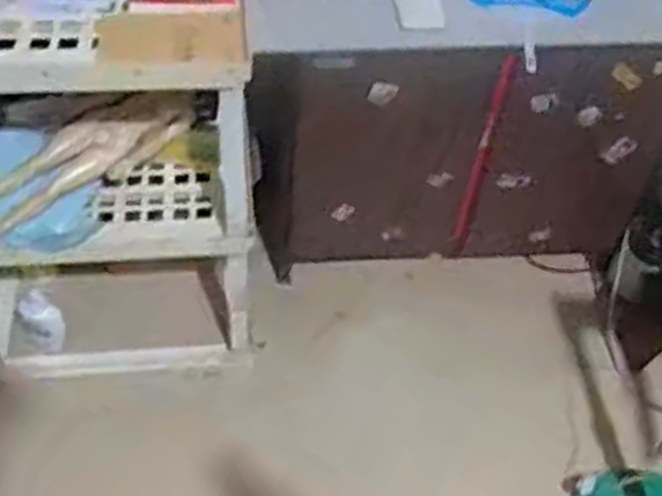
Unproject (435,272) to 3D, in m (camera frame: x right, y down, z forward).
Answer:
(0.219, 0.050, 1.809)

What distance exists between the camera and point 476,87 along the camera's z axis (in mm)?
1418

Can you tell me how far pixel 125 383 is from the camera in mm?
1633

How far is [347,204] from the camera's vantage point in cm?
158.1

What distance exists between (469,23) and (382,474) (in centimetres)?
82.1

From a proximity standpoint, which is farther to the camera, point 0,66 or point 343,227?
point 343,227

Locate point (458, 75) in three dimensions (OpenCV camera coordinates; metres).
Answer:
(0.208, -0.280, 1.388)

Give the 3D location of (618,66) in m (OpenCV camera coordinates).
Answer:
(0.478, -0.302, 1.409)

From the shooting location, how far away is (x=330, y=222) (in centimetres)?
162.5

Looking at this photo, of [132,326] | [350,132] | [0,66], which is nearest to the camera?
[0,66]

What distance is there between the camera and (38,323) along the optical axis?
5.290ft

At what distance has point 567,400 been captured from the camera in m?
1.674

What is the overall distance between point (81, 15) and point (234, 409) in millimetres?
768

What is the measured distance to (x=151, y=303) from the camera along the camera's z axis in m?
2.193

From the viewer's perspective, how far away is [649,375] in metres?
1.708

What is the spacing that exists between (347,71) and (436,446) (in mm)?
736

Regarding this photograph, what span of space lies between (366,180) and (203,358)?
46.2cm

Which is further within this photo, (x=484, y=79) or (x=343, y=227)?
(x=343, y=227)

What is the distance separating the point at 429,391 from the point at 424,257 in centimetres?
26.7

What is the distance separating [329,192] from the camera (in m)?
1.556

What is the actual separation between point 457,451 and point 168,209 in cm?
70.4

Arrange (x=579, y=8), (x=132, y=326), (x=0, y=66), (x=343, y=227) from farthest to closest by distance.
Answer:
(x=132, y=326) > (x=343, y=227) > (x=579, y=8) > (x=0, y=66)
